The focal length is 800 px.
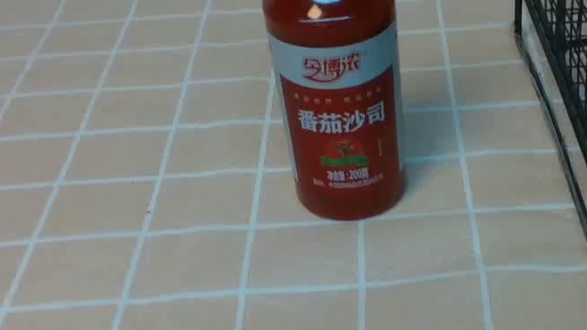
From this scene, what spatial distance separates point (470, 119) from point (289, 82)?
0.124 metres

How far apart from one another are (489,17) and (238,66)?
0.495 ft

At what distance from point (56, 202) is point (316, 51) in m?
0.160

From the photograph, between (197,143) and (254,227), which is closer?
(254,227)

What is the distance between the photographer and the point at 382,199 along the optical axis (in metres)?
0.345

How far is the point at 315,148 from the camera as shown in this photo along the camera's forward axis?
0.326 meters

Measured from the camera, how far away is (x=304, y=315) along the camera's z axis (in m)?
0.310

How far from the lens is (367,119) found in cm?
31.5

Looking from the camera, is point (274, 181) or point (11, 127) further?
point (11, 127)

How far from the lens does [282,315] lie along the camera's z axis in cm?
31.2

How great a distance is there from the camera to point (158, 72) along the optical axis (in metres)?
0.473

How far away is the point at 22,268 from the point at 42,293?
2.0cm

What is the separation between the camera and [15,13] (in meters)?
0.555

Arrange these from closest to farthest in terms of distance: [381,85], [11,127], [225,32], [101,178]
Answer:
1. [381,85]
2. [101,178]
3. [11,127]
4. [225,32]

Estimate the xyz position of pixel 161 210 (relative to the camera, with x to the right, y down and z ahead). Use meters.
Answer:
(-0.059, 0.021, 0.372)

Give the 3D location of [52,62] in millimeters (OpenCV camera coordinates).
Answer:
(-139, -59, 496)

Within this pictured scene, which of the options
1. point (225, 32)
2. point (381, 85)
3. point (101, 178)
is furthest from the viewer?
point (225, 32)

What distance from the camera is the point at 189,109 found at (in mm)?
438

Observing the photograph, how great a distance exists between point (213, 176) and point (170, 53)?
0.126 meters

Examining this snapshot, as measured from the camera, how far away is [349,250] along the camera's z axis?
1.101 feet

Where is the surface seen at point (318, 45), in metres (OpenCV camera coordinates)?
(0.009, -0.043, 0.294)

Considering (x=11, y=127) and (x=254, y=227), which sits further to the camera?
(x=11, y=127)

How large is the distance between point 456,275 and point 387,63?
0.289 feet
